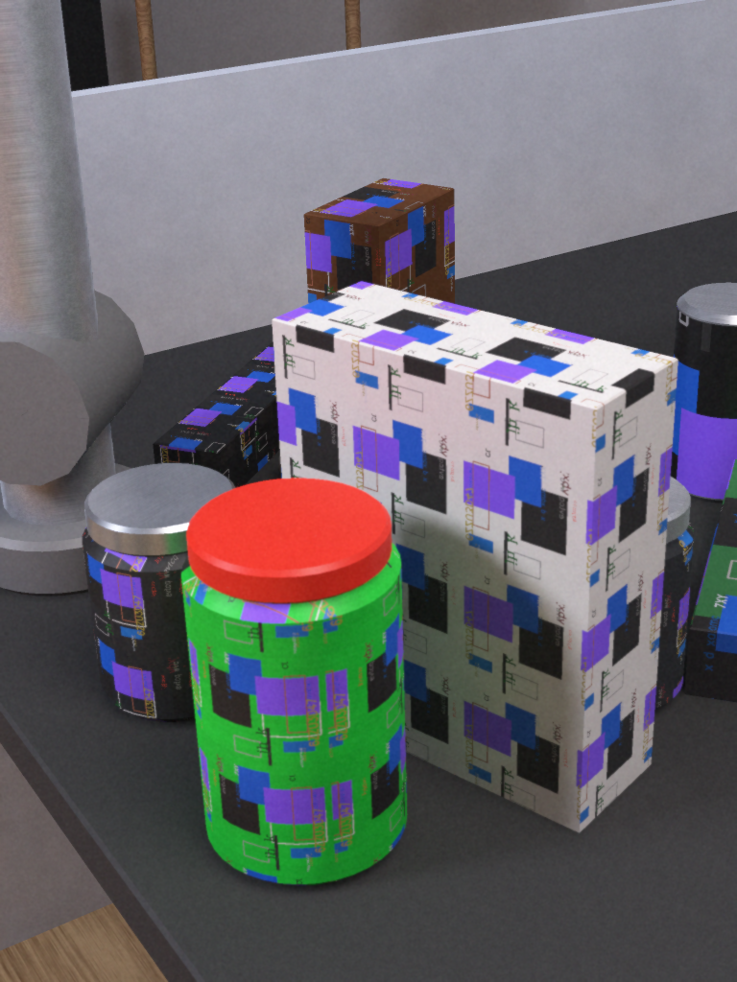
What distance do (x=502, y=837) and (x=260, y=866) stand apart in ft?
0.353

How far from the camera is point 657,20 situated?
1.474m

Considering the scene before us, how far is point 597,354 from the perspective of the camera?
2.015ft

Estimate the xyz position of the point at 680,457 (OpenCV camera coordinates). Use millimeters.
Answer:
(192, -20, 929)

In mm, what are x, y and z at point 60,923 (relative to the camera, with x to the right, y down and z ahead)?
(-303, 426, 1493)

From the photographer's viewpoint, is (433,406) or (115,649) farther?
(115,649)

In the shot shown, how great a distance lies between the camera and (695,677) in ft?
2.437

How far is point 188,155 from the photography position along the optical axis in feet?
4.131

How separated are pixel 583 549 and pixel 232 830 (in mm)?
186

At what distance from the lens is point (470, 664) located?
0.663m

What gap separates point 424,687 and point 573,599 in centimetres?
10.7

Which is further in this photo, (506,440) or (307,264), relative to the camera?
(307,264)

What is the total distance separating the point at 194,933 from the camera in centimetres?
61.1

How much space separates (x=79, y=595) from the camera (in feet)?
2.802

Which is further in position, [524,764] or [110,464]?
[110,464]

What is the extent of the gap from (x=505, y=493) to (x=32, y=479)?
1.054 feet

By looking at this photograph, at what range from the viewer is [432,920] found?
0.614m
